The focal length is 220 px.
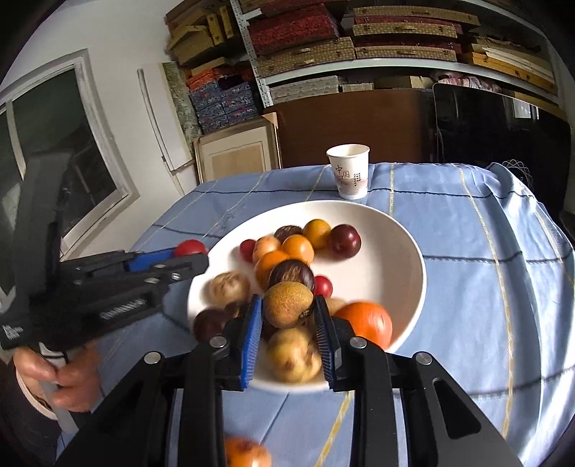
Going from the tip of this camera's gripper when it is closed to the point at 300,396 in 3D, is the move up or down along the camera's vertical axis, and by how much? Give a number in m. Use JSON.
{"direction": "down", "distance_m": 0.091}

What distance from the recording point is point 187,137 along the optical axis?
1352mm

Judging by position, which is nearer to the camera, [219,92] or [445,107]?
[445,107]

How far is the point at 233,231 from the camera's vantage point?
0.31 metres

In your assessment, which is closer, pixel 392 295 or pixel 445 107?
pixel 392 295

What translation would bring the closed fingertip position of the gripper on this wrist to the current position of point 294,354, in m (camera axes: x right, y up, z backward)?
(0.002, -0.037, -0.007)

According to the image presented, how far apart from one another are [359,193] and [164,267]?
324 millimetres

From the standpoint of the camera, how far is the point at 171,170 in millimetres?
1306

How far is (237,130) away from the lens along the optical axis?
1.22m

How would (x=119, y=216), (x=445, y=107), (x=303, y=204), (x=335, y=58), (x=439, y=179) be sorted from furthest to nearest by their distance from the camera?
(x=119, y=216), (x=335, y=58), (x=445, y=107), (x=439, y=179), (x=303, y=204)

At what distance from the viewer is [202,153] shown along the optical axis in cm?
136.6

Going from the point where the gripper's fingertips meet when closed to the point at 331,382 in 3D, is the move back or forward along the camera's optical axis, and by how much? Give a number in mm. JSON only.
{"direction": "back", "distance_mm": 61}

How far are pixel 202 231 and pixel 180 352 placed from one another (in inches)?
10.06

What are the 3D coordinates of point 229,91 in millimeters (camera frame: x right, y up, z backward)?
(-398, 1017, -1169)

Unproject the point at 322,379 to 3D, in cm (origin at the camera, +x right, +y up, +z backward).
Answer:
(2.4, -9.4, -13.4)

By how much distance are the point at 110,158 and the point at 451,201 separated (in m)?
1.58

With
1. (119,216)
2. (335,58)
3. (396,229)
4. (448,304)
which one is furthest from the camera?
(119,216)

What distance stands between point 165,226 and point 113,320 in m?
0.45

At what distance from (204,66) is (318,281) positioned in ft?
5.57

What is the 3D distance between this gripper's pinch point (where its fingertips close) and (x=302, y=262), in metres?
0.07

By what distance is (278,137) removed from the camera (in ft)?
3.78

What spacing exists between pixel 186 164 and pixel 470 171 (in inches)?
63.18

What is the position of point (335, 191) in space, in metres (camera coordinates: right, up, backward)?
(0.089, 0.103, -0.410)

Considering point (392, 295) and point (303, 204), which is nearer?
point (392, 295)

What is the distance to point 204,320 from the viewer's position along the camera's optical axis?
168mm

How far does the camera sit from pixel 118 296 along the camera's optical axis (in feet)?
0.27

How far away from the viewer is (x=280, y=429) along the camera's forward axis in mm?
134
